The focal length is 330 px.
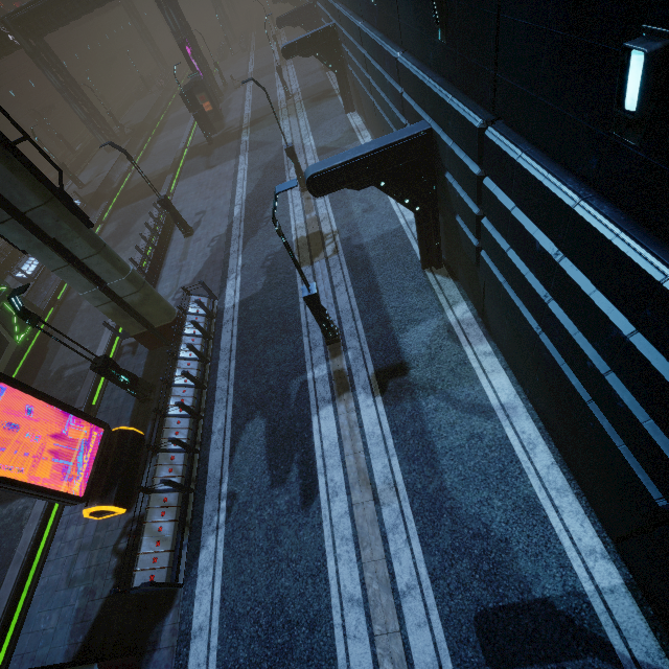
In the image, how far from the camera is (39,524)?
11.5 m

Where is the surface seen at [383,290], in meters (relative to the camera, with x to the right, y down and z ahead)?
(1.84, -1.68, 12.65)

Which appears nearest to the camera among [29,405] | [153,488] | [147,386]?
[153,488]

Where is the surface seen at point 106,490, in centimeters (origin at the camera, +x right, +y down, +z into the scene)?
(-680, 465, 995)

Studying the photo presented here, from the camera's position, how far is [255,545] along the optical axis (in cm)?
863

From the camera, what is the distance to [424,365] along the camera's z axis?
10234mm

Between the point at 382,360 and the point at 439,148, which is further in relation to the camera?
the point at 382,360

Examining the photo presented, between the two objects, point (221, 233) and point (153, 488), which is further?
point (221, 233)

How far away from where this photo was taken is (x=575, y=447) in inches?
272

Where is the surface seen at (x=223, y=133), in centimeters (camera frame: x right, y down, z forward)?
(-1010, -1826, 3036)

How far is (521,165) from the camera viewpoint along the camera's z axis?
5.22m

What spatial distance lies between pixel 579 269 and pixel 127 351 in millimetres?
16708

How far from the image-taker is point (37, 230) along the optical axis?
32.5 ft

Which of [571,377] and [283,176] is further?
[283,176]

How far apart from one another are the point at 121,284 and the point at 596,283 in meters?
13.3

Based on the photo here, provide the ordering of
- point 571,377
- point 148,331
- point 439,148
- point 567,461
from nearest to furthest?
point 571,377 → point 567,461 → point 439,148 → point 148,331

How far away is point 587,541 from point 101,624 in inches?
462

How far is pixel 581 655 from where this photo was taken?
5.90 meters

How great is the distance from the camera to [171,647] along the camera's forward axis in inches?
309

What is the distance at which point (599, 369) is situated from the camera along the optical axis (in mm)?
4875

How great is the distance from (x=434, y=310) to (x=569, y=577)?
293 inches

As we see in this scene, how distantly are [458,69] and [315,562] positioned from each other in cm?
1129

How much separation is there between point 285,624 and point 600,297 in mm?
8876
